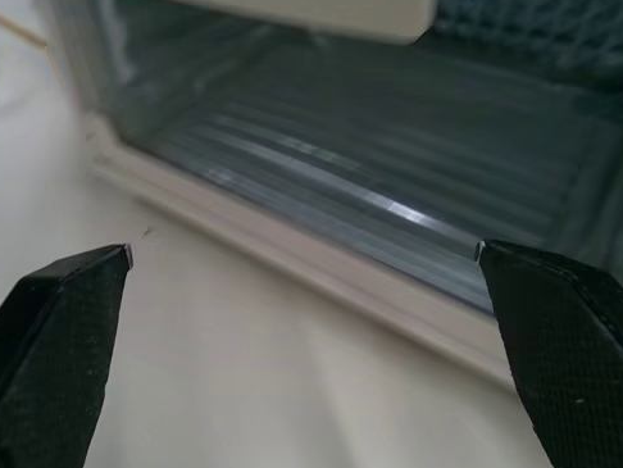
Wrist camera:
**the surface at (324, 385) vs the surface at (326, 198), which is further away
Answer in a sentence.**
The surface at (326, 198) is deeper.

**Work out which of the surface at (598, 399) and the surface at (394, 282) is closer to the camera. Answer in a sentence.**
That would be the surface at (598, 399).

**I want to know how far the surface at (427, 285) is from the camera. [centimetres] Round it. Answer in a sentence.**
It's roughly 19 centimetres from the lens.

